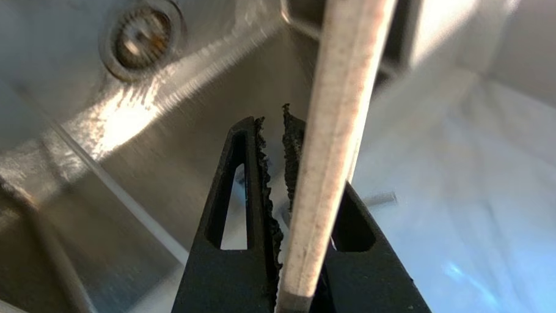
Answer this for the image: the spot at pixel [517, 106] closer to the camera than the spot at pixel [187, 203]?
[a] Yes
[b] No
b
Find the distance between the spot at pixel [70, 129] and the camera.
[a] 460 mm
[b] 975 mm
a
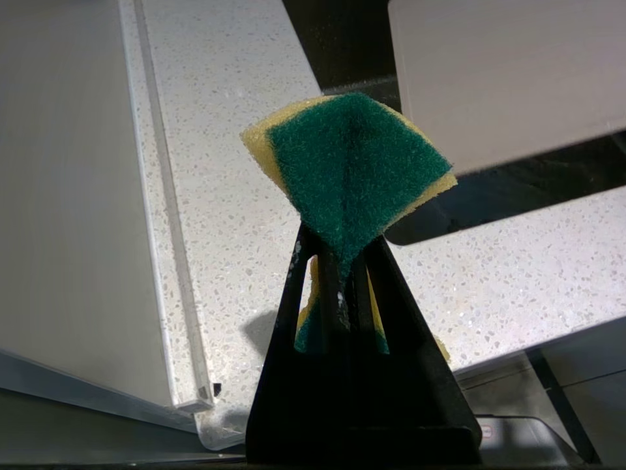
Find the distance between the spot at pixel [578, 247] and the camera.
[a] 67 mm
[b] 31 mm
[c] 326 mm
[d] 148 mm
c
